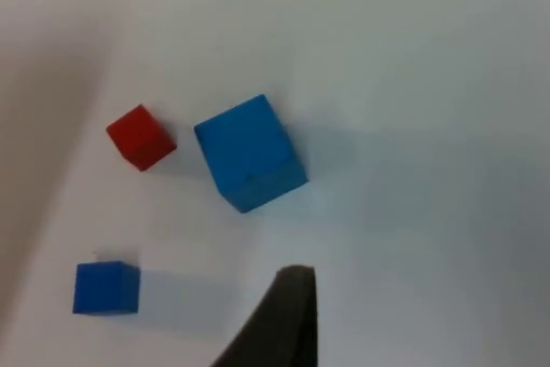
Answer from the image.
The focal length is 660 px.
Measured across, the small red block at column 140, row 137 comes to 3.2 cm.
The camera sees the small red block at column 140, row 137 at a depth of 43.6 cm.
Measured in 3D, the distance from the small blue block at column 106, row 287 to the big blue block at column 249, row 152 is 11.8 cm.
